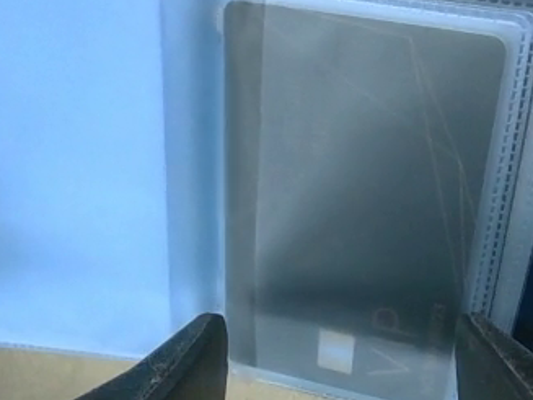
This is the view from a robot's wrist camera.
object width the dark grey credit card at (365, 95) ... 5 cm
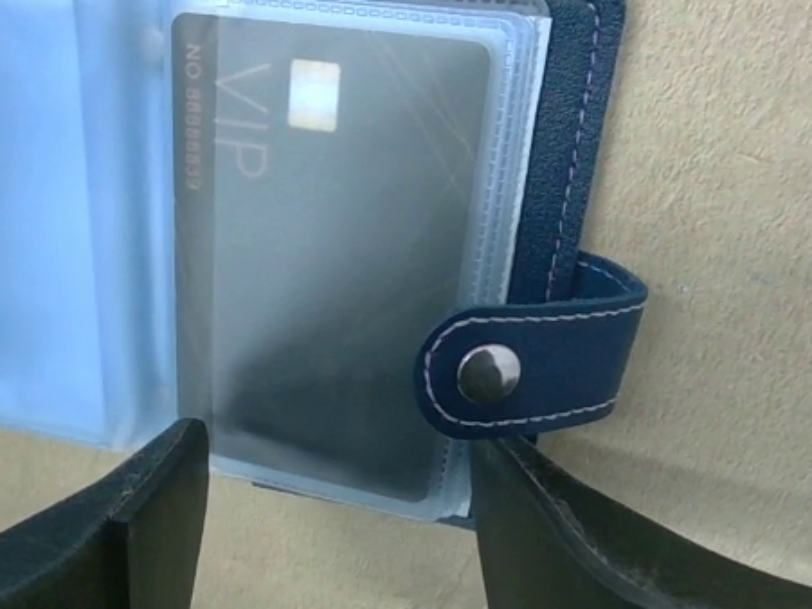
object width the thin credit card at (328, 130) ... 5 cm
